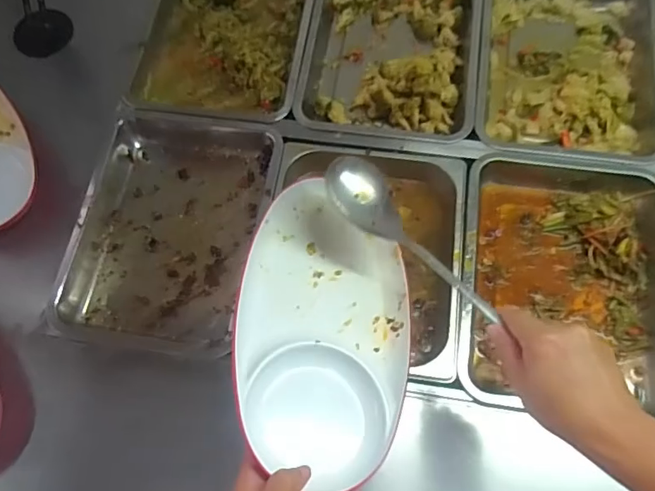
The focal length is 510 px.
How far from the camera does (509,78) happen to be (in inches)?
33.50

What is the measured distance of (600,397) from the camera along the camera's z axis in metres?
0.378

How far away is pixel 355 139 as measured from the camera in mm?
759

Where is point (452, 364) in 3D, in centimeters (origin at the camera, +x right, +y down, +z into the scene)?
(14.9, 14.6, 60.9)

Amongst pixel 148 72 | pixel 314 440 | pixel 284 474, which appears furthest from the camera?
pixel 148 72

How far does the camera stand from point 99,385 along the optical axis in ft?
2.081

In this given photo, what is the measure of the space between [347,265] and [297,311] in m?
0.094

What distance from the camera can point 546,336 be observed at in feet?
1.327

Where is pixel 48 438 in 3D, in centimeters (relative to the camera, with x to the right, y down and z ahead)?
(-34.6, 23.9, 59.3)

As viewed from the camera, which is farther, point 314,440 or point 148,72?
point 148,72

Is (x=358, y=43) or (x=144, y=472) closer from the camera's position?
(x=144, y=472)

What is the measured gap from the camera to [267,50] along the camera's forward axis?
842 millimetres

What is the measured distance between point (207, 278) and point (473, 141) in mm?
428

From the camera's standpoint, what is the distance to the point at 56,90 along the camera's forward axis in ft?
2.742

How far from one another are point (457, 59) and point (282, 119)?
29.3 cm

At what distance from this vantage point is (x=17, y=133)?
75.5 centimetres

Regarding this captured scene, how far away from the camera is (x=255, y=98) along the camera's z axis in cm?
82.2

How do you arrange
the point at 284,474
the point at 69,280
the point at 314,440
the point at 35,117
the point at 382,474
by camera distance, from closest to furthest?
the point at 284,474 → the point at 314,440 → the point at 69,280 → the point at 35,117 → the point at 382,474

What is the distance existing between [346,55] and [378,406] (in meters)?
0.609

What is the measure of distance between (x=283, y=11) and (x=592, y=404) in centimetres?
78.2

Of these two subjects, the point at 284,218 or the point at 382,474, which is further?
the point at 382,474

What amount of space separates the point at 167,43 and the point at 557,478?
0.870 metres

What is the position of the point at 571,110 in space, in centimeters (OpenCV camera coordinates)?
(35.0, -19.0, 78.2)
